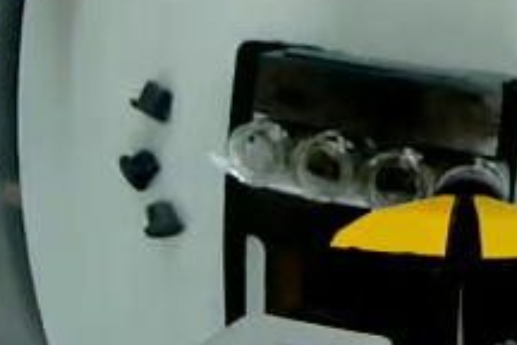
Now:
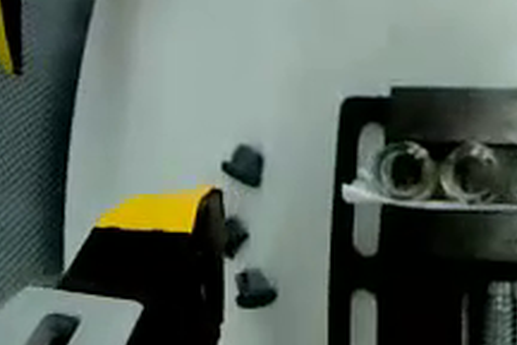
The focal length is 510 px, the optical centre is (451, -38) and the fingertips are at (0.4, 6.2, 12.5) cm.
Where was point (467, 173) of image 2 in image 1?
[322, 160]
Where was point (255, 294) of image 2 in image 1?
[164, 226]
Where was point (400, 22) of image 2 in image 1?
out of view
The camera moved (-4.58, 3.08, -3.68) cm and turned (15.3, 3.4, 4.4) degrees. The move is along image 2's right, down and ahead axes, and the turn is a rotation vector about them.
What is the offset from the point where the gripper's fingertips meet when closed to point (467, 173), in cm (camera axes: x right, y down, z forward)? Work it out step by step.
Match in image 1: (322, 160)
Lens distortion: noticeable, but triangulation still works here
Without the rotation = (322, 160) rotated by (-15.3, -3.4, -4.4) degrees = (289, 359)
Disparity in y = 359 - 173 = 186 px
Pixels from centre = 359 - (-38) = 397 px
Depth = (focal length * move down - pixels from centre * move ahead) / disparity = (510 * 3.08 - 397 * (-3.68)) / 186 = (1570.8 - (-1460.96)) / 186 = 3031.76 / 186 = 16.3 cm
Right of the camera ~ 0.6 cm
Down from the camera ~ 7.2 cm
Offset = (right, down, depth) - fingertips = (0.6, 7.2, 16.3) - (0.4, 6.2, 12.5) = (0.2, 1.0, 3.8) cm
Between the fingers? no
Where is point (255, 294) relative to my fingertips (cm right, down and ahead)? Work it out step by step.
Match in image 1: (164, 226)
Lens distortion: too large to triangulate
Depth ~ 16.8 cm
Right of the camera ~ -8.2 cm
Down from the camera ~ 13.8 cm
Offset = (right, down, depth) - fingertips = (-8.2, 13.8, 16.8) - (0.4, 6.2, 12.5) = (-8.6, 7.6, 4.3) cm
Between the fingers? no
